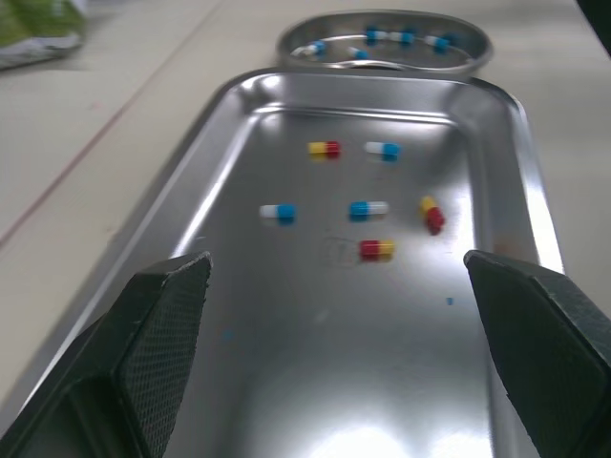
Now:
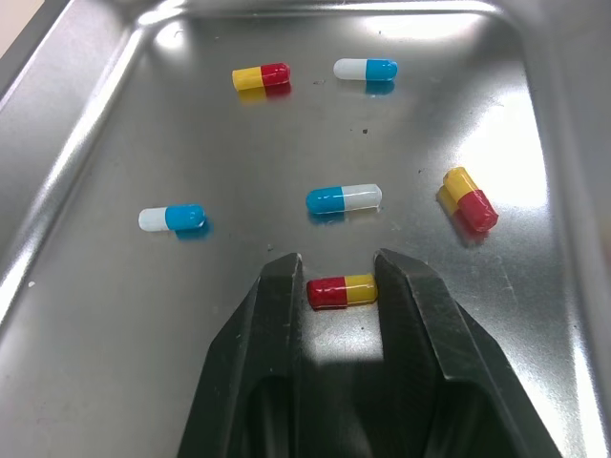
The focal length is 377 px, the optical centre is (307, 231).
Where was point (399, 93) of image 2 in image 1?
[400, 161]
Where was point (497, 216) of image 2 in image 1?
[446, 219]
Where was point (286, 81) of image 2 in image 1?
[337, 151]
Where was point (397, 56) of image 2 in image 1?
[400, 143]
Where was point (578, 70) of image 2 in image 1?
[491, 156]
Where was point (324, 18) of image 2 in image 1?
[358, 120]
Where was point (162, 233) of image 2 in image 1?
[272, 218]
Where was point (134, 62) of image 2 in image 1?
[247, 133]
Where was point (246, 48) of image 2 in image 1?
[314, 131]
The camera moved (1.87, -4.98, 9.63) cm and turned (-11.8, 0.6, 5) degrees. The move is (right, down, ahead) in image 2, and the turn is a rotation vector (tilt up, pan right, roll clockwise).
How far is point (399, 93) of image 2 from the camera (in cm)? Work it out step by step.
Match in image 1: (400, 161)
Lens distortion: small
Corrected for the turn = (400, 161) rotated by (11.8, -0.6, -5) degrees = (391, 68)
Shift in y = 68 - 93 = -25 px
Pixels from centre = 68 - 231 = -163 px
Depth = (focal length * move down - pixels from centre * move ahead) / shift = (377 * (-4.98) - (-163) * 9.63) / (-25) = (-1877.46 - (-1569.69)) / (-25) = -307.77 / (-25) = 12.3 cm
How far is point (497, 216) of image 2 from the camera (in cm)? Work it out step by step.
Match in image 1: (446, 219)
Lens distortion: small
Corrected for the turn = (446, 219) rotated by (11.8, -0.6, -5) degrees = (441, 127)
Shift in y = 127 - 216 = -89 px
Pixels from centre = 127 - 231 = -104 px
Depth = (focal length * move down - pixels from centre * move ahead) / shift = (377 * (-4.98) - (-104) * 9.63) / (-89) = (-1877.46 - (-1001.52)) / (-89) = -875.94 / (-89) = 9.8 cm
